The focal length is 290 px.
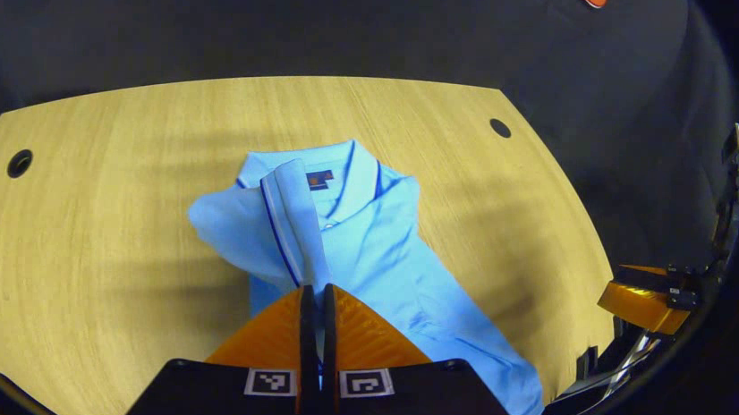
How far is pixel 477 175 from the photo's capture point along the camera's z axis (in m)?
0.424

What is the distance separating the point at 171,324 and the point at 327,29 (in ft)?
1.488

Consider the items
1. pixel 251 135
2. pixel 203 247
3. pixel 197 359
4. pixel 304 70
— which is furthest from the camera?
pixel 304 70

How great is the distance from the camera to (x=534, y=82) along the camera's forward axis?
582mm

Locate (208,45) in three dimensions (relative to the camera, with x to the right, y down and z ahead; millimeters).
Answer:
(-215, -251, 286)

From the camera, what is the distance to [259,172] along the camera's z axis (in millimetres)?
306

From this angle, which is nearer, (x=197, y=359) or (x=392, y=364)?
(x=392, y=364)

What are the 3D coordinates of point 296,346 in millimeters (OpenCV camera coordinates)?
(-24, 59, 92)

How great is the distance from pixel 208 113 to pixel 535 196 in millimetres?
549

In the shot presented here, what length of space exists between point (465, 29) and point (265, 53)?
0.334 m

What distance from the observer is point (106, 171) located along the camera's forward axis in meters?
0.244

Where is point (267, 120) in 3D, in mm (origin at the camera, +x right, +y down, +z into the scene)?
(-141, -137, 362)

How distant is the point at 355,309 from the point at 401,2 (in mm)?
419

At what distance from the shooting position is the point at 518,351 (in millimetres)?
291

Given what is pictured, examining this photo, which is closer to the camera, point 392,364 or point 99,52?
point 392,364

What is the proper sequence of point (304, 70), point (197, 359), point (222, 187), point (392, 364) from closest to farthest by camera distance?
1. point (392, 364)
2. point (197, 359)
3. point (222, 187)
4. point (304, 70)

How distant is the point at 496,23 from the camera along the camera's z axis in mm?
364

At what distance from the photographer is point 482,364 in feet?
0.858

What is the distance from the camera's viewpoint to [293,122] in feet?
1.229

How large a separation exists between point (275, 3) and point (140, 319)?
17.35 inches

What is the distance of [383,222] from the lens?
1.067 feet

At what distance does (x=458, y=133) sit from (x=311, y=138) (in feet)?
0.848

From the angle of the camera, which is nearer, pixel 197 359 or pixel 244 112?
pixel 197 359
